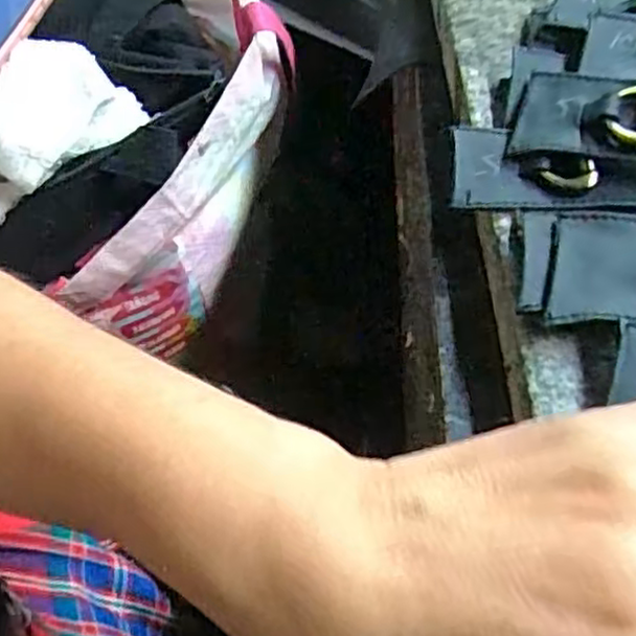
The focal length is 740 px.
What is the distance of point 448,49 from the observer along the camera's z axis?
32.2 cm

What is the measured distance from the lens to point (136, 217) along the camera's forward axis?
1.168 feet

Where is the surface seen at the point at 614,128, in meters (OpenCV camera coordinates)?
(0.101, -0.066, 0.263)

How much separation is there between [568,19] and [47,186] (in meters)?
0.24

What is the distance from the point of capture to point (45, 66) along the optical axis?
1.243 ft

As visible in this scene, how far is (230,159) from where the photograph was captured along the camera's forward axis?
1.319 feet

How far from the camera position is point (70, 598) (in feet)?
1.04

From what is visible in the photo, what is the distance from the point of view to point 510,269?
256 mm

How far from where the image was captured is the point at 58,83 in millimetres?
372

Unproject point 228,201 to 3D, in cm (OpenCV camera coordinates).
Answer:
(-5.1, -6.7, 41.6)

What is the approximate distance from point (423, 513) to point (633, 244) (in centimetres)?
12.9

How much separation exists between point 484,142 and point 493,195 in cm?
2.3

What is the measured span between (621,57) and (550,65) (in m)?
0.03

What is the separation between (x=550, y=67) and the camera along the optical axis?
11.38 inches

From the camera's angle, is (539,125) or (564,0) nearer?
(539,125)

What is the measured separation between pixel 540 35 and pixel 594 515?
218mm

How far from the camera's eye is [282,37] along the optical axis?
40.6cm

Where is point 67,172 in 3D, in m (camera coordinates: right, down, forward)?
(-0.125, -0.073, 0.353)

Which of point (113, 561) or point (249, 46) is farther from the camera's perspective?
point (249, 46)

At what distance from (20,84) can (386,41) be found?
19.2cm

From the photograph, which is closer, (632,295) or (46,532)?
(632,295)

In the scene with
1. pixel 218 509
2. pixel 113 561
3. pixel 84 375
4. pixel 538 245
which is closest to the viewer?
pixel 218 509

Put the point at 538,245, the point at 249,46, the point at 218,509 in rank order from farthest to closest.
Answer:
the point at 249,46 → the point at 538,245 → the point at 218,509
